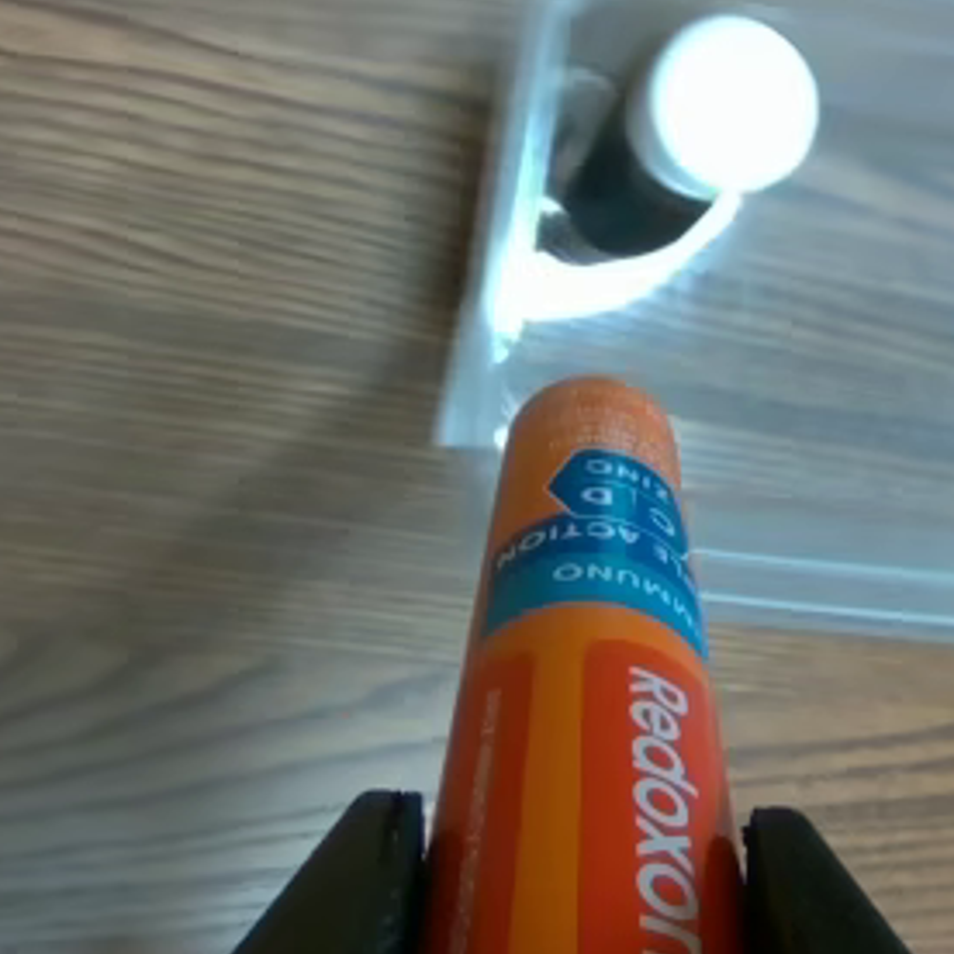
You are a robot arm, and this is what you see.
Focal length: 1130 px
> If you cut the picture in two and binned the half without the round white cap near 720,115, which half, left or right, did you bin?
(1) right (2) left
2
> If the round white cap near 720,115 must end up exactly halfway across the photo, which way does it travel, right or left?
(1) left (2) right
1
